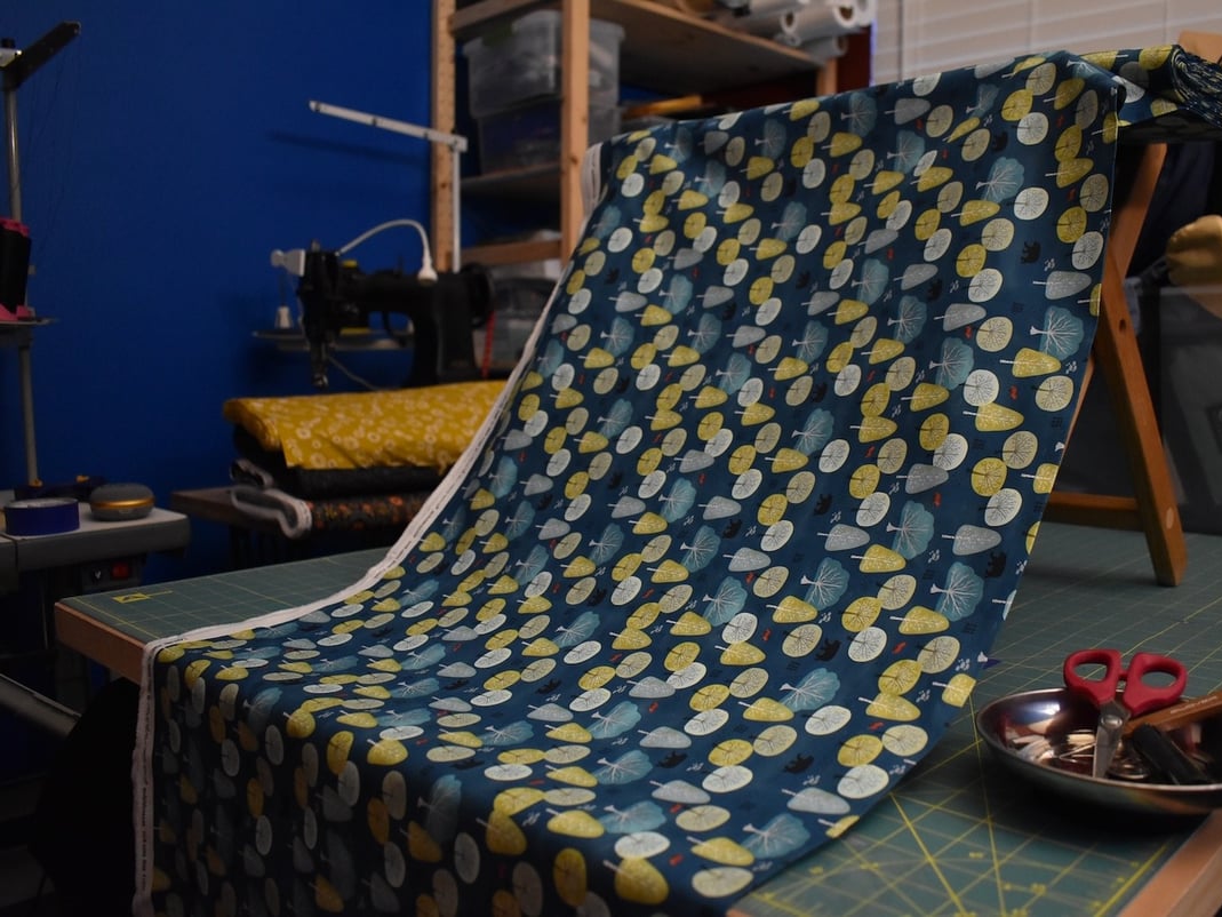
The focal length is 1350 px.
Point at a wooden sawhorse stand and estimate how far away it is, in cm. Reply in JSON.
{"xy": [1129, 398], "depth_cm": 94.1}
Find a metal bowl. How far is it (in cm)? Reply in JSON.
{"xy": [1129, 787], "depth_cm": 62.8}
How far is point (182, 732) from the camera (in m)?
0.818
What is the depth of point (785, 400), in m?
0.899
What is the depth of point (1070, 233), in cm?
83.8
